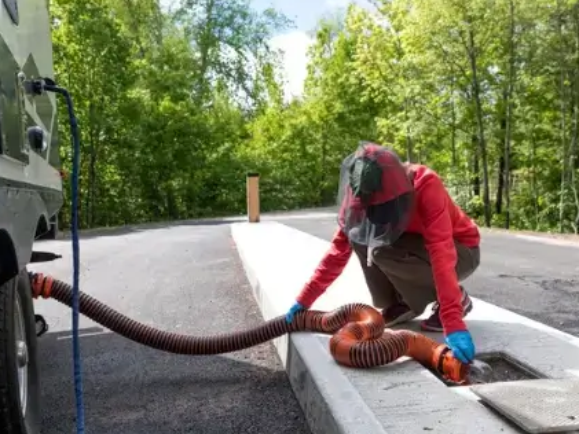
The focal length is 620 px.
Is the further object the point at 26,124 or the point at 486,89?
the point at 486,89

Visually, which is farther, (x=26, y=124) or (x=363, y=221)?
(x=363, y=221)

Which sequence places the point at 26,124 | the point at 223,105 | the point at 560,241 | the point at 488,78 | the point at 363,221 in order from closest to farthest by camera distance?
the point at 26,124
the point at 363,221
the point at 560,241
the point at 488,78
the point at 223,105

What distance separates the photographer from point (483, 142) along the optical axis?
2337cm

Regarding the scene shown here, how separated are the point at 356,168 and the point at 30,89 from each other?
1.71 meters

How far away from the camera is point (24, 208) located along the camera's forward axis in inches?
101

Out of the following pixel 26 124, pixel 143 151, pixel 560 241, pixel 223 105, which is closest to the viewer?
pixel 26 124

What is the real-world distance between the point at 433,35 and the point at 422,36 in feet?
1.38

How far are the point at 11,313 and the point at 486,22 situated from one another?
808 inches

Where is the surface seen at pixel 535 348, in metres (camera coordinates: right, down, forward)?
(1.42, 0.76, 3.60)

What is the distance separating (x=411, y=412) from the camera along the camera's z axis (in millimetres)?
2649

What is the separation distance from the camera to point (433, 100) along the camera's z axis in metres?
24.0

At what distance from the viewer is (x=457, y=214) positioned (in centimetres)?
402

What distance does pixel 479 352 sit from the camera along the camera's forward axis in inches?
139

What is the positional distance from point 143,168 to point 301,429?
27131mm

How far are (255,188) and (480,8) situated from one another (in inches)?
379

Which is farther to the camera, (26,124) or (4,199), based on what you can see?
(26,124)

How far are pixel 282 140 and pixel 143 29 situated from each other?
10.2m

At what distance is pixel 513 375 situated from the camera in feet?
10.9

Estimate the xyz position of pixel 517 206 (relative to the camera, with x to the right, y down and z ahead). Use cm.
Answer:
(992, -45, 2713)

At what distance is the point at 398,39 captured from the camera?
87.1 feet

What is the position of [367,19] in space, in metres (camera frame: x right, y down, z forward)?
(3.58, -9.01, 28.35)

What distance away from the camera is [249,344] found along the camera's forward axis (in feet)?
13.1
